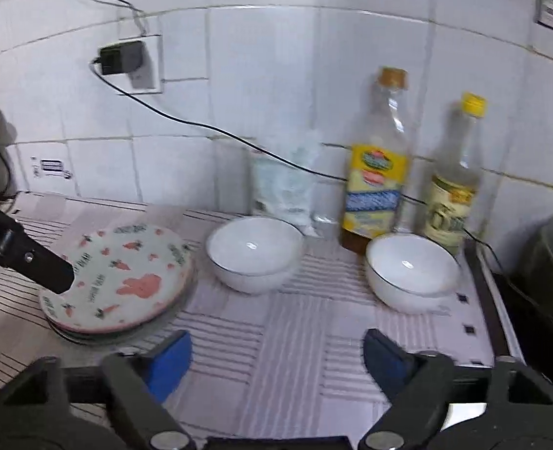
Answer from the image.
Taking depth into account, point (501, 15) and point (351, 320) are 462 mm apart.
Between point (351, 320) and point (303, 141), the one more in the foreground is point (351, 320).
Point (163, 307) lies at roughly 358 mm from the camera.
